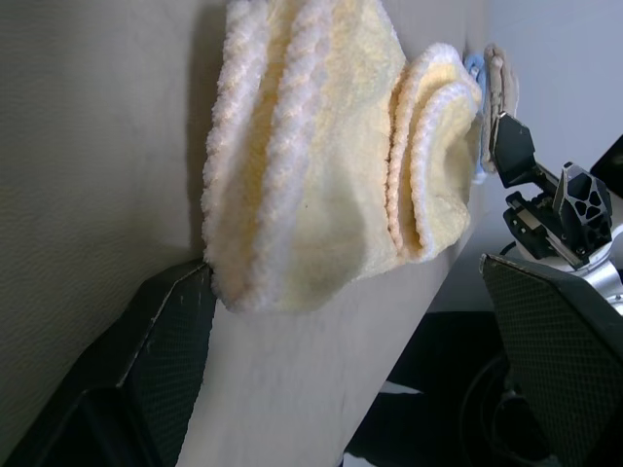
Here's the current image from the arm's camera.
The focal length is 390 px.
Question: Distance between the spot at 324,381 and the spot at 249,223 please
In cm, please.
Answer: 11.1 cm

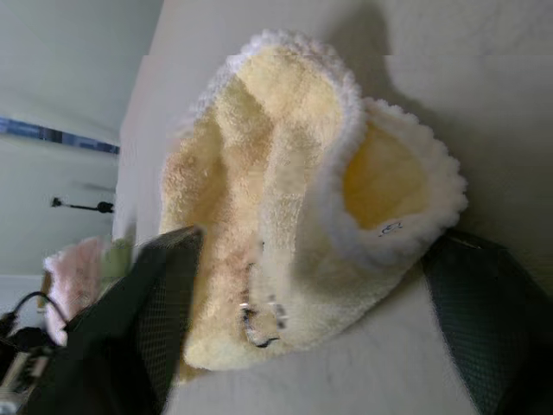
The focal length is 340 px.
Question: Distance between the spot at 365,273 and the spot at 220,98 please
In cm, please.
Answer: 9.2 cm

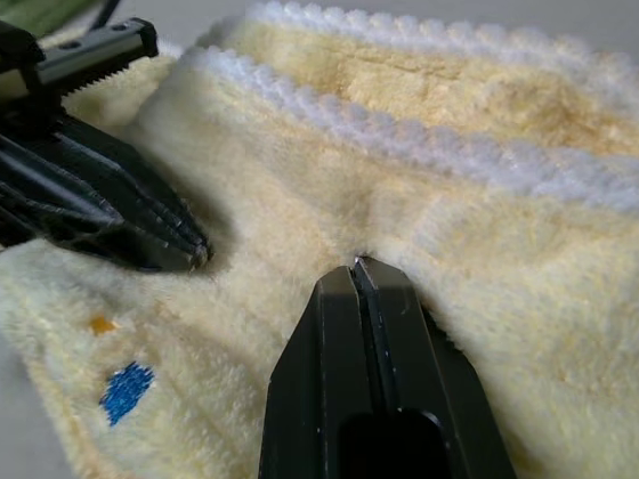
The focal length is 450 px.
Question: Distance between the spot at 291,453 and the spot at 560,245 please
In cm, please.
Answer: 5.3 cm

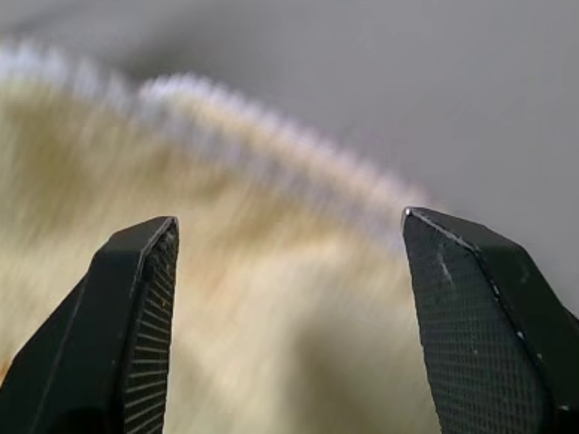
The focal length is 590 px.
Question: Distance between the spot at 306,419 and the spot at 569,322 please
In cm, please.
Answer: 7.1 cm

